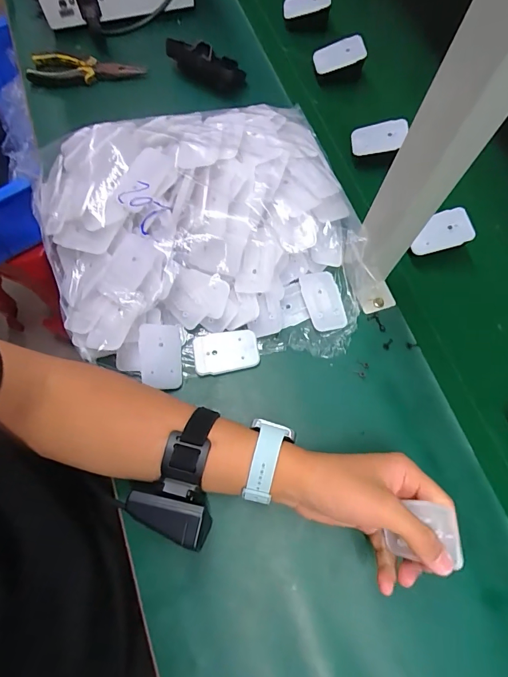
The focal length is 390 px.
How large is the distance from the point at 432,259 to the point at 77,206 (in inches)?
16.07

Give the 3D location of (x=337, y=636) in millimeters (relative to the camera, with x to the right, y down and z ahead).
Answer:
(73, 259, 338)

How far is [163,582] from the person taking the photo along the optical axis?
13.75 inches

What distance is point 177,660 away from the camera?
1.095 feet

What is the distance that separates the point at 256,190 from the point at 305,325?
0.151 meters

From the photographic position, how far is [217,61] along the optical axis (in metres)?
0.538

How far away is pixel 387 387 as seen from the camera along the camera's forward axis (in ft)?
1.352

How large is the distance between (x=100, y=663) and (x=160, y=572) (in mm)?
159

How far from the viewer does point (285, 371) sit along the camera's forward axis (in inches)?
16.39

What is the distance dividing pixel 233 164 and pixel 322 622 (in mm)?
450

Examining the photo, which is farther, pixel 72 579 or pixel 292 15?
pixel 292 15

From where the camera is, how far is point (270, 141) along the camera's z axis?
417mm

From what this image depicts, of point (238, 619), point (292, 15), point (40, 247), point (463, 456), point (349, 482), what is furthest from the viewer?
point (40, 247)

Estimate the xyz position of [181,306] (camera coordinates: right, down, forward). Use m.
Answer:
(-0.080, -0.035, 0.426)

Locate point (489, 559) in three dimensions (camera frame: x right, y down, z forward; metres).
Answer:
(0.223, 0.210, 0.367)

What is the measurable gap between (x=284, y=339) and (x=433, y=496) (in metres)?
0.204

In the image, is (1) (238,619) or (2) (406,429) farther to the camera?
(2) (406,429)

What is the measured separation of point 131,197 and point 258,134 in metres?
0.159

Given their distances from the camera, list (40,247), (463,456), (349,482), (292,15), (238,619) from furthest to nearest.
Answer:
(40,247) > (292,15) > (463,456) > (238,619) > (349,482)

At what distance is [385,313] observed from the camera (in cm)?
44.0

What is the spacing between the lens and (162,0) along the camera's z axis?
579mm

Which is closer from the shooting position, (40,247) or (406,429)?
(406,429)

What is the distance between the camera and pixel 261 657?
0.333 m
